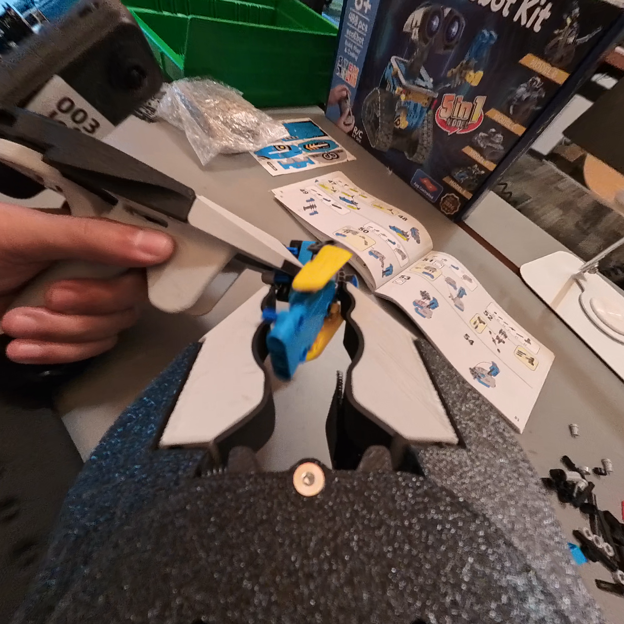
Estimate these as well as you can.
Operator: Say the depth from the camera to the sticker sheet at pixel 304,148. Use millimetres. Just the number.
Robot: 410
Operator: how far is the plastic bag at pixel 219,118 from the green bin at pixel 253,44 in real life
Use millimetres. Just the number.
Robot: 144
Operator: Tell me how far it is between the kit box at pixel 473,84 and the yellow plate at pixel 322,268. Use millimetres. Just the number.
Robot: 362
